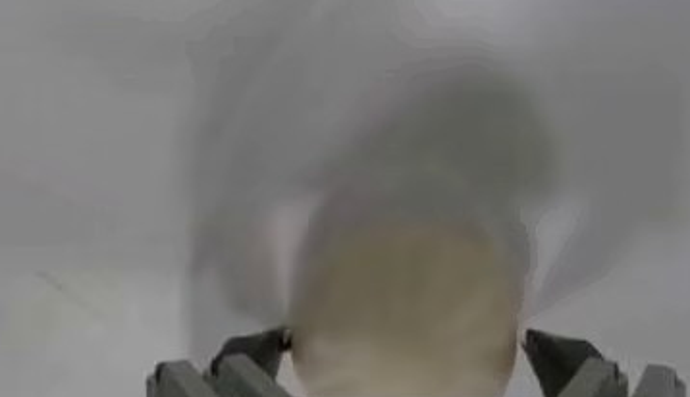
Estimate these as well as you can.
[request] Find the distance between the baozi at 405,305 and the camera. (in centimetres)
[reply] 24.5 cm
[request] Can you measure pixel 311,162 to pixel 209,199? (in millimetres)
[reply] 40 mm
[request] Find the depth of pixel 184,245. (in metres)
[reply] 0.242 m
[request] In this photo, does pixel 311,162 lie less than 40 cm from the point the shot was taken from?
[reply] yes
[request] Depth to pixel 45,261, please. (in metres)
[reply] 0.245 m
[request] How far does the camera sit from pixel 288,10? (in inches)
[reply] 9.3 in
